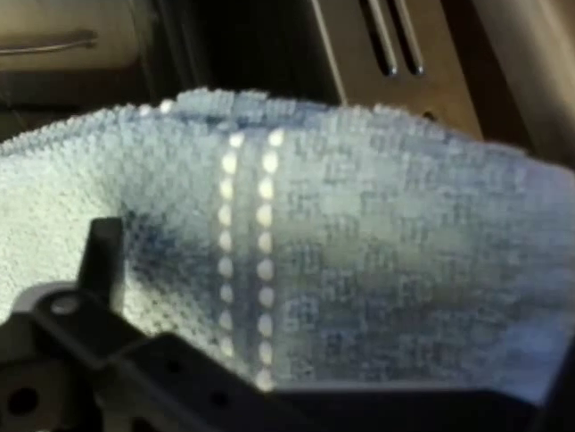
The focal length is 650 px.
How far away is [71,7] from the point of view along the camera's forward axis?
202 mm

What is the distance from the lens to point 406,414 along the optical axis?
9.8 cm

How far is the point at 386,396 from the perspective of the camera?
0.101m

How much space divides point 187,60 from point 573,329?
0.101 m

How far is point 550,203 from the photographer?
4.89 inches

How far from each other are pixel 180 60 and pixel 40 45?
3.56 inches

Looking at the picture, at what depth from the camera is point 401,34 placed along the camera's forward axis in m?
0.223

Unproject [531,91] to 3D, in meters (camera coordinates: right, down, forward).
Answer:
(0.061, -0.032, 0.176)

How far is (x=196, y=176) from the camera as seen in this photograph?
0.471 feet

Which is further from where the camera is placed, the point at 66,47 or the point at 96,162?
the point at 66,47

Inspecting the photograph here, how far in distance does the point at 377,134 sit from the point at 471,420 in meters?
0.055

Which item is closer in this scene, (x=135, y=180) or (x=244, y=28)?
(x=135, y=180)

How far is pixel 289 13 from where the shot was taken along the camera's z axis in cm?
19.3

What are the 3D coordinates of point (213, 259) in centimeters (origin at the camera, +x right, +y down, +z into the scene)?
(-1.7, 1.0, 14.5)

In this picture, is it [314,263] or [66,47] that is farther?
[66,47]

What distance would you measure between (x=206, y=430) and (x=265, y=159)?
0.217ft

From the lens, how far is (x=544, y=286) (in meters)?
0.125

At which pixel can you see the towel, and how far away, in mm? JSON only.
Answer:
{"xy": [365, 217], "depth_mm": 130}
